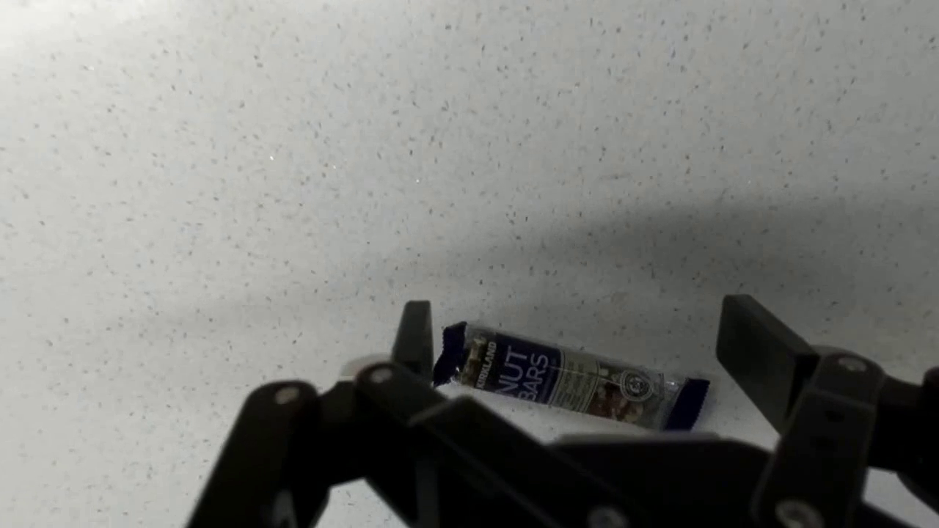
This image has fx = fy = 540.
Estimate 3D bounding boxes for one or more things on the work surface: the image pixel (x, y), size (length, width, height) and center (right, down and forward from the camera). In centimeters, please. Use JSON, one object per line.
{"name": "nut bar", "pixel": [482, 358], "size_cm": [16.1, 3.7, 2.1], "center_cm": [6.2, 6.8, 31.9]}

